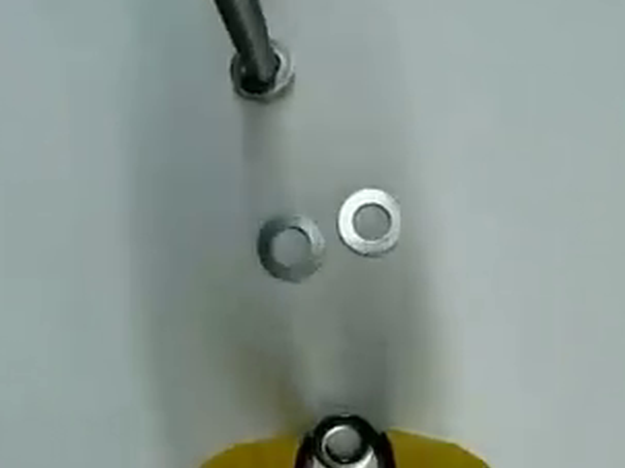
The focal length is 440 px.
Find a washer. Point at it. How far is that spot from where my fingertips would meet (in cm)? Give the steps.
Where the fingertips would meet: at (363, 416), depth ≈ 12.8 cm
Washer: at (368, 198), depth ≈ 12.7 cm
Forward = object depth - fingertip depth = 12.7 - 12.8 = -0.1 cm
Right of the fingertips ≈ 0.1 cm
Down from the fingertips ≈ -6.7 cm
Distance = √(forward² + right² + down²) = √((-0.1)² + 0.1² + (-6.7)²) = 6.7 cm
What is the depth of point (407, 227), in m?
0.127
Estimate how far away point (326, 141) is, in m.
0.129
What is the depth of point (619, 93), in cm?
12.9
